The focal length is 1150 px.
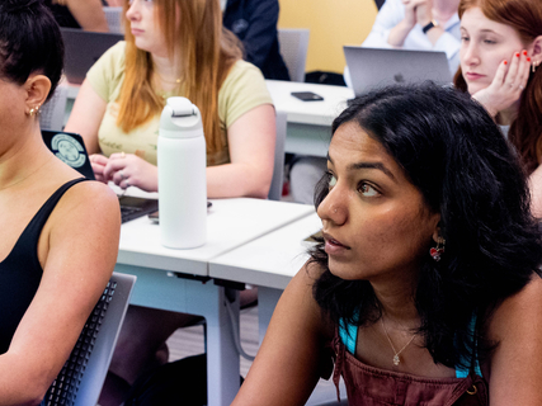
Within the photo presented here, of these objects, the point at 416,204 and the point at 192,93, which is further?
the point at 192,93

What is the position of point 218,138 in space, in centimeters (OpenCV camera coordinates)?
(-13, -16, 291)

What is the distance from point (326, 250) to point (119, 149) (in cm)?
164

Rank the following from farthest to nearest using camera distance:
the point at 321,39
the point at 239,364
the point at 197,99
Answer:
the point at 321,39, the point at 197,99, the point at 239,364

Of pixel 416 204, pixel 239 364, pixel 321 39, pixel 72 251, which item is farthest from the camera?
pixel 321 39

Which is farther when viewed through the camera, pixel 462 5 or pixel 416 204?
pixel 462 5

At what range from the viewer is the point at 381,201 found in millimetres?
1393

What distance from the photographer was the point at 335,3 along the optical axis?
578cm

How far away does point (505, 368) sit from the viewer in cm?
137

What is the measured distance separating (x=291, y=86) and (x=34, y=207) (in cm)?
238

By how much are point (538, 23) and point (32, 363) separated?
1326 millimetres

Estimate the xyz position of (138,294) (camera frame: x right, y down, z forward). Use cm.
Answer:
(-26, 19, 237)

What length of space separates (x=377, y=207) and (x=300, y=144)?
91.0 inches

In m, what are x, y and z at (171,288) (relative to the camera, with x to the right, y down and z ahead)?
(-0.19, 0.17, 2.31)

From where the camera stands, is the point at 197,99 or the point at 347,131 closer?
the point at 347,131

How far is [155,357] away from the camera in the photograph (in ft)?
8.52

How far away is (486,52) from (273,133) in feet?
2.05

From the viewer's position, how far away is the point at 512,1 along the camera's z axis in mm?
2434

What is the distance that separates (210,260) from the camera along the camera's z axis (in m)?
2.21

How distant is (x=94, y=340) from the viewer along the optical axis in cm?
177

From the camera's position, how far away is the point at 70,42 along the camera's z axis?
3798 mm

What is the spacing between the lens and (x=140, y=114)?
2.95 meters

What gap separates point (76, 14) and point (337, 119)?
336 cm
